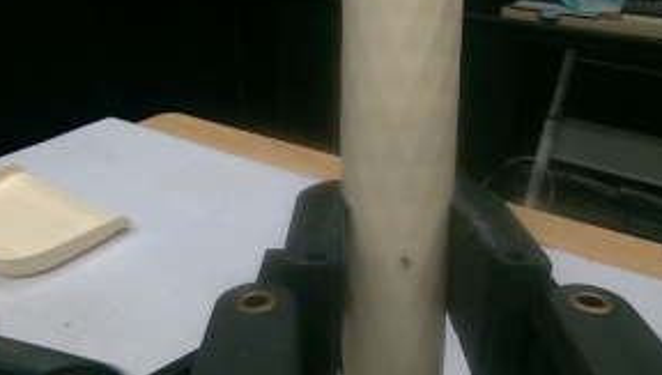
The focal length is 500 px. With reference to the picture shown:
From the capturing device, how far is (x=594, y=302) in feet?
0.232

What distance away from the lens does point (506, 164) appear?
5.868 ft

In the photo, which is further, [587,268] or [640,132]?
[640,132]

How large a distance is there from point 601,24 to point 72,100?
1.127 m

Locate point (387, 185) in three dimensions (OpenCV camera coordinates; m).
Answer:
(0.010, 0.000, 0.088)

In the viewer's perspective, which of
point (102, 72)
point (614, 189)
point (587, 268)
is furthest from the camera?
point (614, 189)

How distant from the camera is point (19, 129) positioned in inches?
38.45

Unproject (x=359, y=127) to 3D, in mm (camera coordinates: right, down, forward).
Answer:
(5, -11, 90)

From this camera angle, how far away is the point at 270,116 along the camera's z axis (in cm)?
167.7

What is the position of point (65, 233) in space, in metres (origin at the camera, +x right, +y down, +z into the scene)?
(-0.225, 0.039, 0.432)

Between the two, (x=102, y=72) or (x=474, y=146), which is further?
(x=474, y=146)

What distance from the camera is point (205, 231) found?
1.455 feet

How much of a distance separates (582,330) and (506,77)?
179.7cm

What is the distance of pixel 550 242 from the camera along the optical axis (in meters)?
0.458

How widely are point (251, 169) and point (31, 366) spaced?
1.430 ft

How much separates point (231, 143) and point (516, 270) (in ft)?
1.978

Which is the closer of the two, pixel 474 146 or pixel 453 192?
pixel 453 192

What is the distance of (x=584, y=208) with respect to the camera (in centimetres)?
181.1

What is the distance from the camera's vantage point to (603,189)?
1.896 metres

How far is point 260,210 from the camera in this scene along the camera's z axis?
0.477m

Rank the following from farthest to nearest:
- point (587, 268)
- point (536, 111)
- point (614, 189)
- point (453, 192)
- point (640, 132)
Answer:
point (614, 189), point (536, 111), point (640, 132), point (587, 268), point (453, 192)

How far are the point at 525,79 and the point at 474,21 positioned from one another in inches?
26.58

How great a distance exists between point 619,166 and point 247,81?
119.8 centimetres
